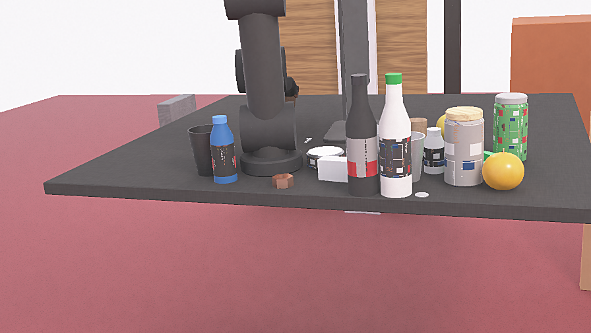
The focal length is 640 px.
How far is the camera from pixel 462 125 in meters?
1.205

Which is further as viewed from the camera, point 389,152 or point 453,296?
point 453,296

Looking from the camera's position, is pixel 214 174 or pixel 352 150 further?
pixel 214 174

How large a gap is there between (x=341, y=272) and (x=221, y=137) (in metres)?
1.262

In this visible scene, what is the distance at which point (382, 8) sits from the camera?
2.810 metres

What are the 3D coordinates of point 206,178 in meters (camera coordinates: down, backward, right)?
(0.026, -1.424, -0.197)

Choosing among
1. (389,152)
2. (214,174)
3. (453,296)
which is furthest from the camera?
(453,296)

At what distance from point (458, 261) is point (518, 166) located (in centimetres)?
137.4

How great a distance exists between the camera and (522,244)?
260.6cm

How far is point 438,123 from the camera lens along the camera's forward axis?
156.4 cm

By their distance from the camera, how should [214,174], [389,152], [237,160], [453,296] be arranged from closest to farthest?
[389,152] → [214,174] → [237,160] → [453,296]

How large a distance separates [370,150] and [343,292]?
1.208 metres

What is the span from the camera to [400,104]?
118.4cm

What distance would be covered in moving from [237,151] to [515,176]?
709 mm

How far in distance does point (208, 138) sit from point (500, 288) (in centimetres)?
135.5

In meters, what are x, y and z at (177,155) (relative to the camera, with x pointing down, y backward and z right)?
(-0.028, -1.626, -0.300)

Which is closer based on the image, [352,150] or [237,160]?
[352,150]

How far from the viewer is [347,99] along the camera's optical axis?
4.810 ft

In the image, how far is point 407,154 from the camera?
3.937 ft

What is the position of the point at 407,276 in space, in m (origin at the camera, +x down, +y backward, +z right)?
(0.411, -2.403, 0.419)

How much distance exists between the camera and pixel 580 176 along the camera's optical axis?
1.267 meters

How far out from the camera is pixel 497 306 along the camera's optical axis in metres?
2.153

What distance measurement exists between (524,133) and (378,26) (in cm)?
159.2
